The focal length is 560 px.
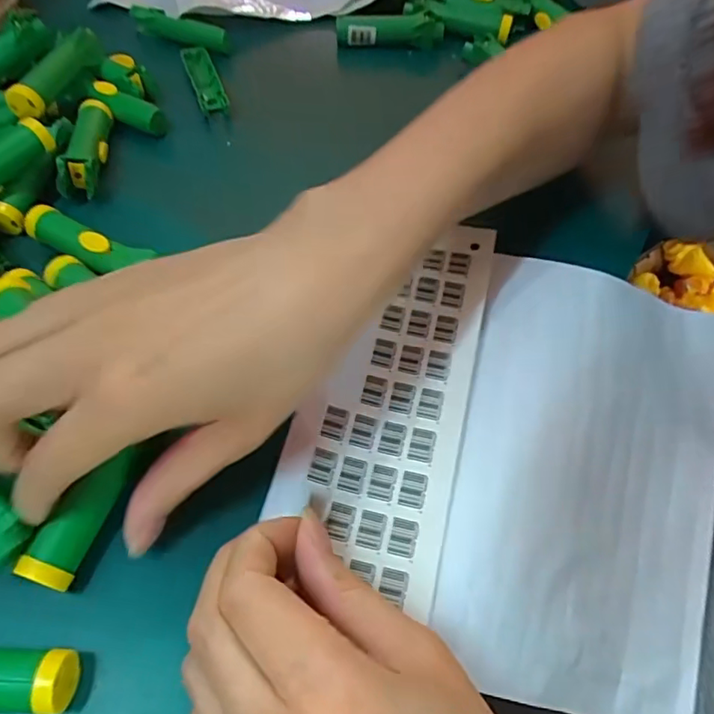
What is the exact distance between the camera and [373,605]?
0.620 ft

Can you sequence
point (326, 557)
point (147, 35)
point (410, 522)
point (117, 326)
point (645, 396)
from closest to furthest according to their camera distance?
point (117, 326) → point (326, 557) → point (410, 522) → point (645, 396) → point (147, 35)

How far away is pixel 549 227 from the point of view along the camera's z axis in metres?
0.326

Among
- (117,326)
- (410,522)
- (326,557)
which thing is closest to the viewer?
(117,326)

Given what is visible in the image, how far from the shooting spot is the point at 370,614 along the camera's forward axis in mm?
186

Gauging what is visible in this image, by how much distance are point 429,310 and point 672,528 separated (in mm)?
159

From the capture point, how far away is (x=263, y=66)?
429mm

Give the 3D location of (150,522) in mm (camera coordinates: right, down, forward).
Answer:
(-76, 61, 207)

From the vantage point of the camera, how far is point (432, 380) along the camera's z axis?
258mm

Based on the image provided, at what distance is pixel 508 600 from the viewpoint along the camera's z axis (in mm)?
223

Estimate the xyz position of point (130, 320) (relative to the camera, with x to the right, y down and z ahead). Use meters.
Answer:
(-0.070, -0.011, 0.173)

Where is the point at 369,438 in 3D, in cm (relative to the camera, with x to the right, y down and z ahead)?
(0.5, 3.5, 24.5)

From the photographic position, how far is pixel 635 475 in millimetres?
278

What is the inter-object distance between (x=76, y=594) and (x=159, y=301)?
0.123m

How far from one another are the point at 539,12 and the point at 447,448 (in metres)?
0.368

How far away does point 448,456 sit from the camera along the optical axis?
9.46 inches

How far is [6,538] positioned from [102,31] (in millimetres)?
408

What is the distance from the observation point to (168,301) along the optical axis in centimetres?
17.8

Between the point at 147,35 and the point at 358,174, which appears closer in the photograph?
the point at 358,174

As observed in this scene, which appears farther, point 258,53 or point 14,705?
point 258,53

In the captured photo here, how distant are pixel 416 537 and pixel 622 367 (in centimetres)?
14.4

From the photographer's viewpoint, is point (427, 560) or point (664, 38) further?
point (664, 38)

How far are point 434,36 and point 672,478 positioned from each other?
340 millimetres
